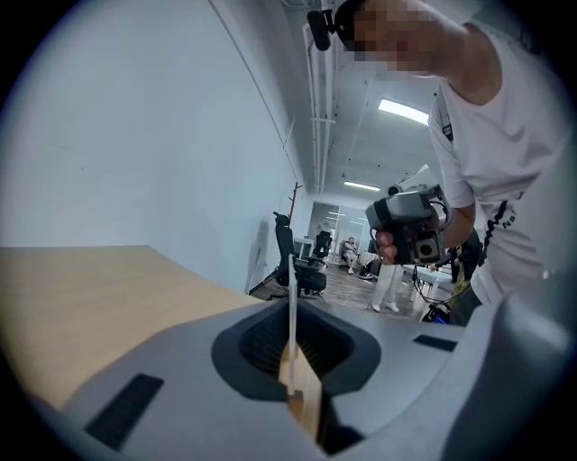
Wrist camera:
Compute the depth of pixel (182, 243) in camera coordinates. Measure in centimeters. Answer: That's 65.3 centimeters.
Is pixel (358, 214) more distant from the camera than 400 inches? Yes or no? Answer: No.
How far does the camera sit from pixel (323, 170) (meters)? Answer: I'd estimate 3.463 meters.
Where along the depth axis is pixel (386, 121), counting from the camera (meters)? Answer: Close to 2.102 meters.
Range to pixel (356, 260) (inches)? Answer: Depth: 176.1 inches.
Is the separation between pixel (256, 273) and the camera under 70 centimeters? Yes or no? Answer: No.
